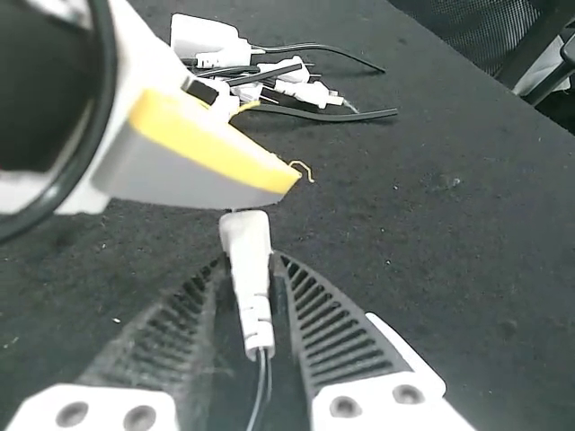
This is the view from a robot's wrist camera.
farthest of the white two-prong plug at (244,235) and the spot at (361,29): the spot at (361,29)
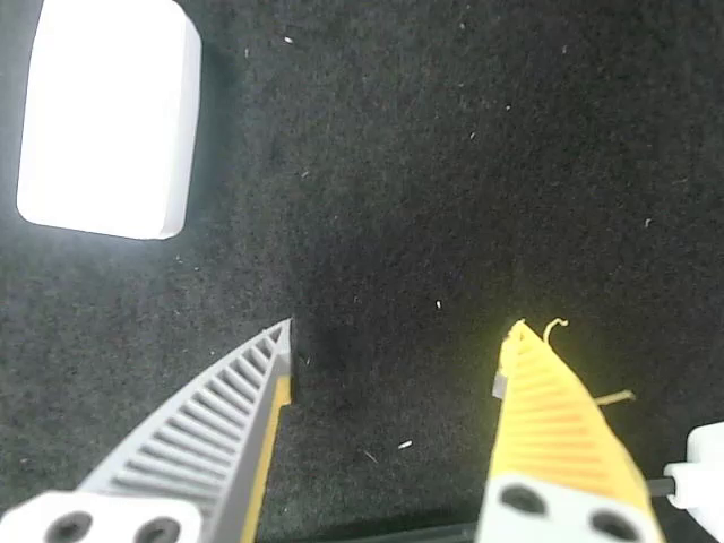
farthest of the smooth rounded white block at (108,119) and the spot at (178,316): the spot at (178,316)
